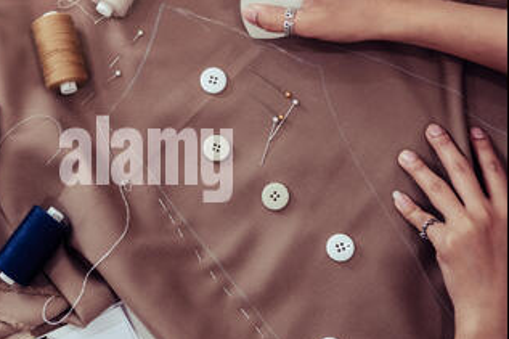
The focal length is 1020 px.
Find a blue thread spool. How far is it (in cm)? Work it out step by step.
Location: (31, 246)
Edge pixels: (5, 281), (58, 211)
Apparent size = √((58 - 5)² + (281 - 211)²) = 88 px
Physical size ≈ 7.0 cm
Distance from the camera = focal length · physical size / apparent size = 1020 · 7.0 / 88 = 81.1 cm
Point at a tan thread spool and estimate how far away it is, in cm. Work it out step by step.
Location: (60, 52)
Edge pixels: (48, 12), (71, 93)
Apparent size = √((71 - 48)² + (93 - 12)²) = 84 px
Physical size ≈ 6.8 cm
Distance from the camera = focal length · physical size / apparent size = 1020 · 6.8 / 84 = 82.6 cm
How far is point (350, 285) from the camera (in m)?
0.796
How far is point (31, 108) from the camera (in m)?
0.835
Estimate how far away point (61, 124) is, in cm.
82.8
